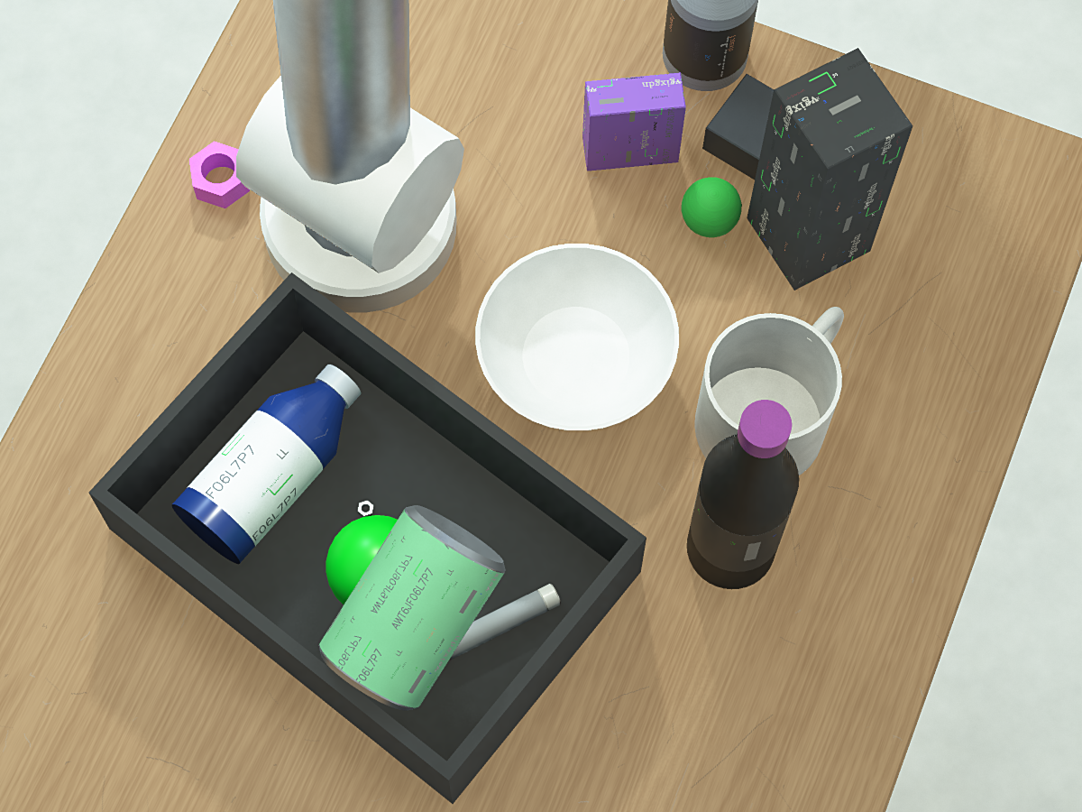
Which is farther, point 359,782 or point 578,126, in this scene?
point 578,126

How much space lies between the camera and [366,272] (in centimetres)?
149.9

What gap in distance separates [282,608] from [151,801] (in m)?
0.151

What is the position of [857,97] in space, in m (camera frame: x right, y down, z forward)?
(0.202, -0.196, 1.381)

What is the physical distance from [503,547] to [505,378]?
0.117 m

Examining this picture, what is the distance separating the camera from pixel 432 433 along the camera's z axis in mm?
1490

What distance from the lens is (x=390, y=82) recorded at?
4.349 feet

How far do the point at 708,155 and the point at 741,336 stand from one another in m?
0.186

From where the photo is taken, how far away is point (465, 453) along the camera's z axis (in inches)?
58.44

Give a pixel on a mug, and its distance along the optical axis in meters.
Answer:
(775,373), 1.507 meters

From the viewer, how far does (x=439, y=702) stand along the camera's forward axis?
1421mm

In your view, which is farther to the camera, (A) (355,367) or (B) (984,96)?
(B) (984,96)

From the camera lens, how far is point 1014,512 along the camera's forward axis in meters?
2.416

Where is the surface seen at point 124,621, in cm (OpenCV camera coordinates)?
(-27.7, 14.3, 144.3)

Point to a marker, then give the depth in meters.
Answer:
(508, 618), 1.426 meters

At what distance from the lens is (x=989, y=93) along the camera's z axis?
261.1 centimetres

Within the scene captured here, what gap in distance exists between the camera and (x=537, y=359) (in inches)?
59.45

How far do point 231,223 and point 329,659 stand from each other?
14.59 inches

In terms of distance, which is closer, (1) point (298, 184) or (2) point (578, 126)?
(1) point (298, 184)
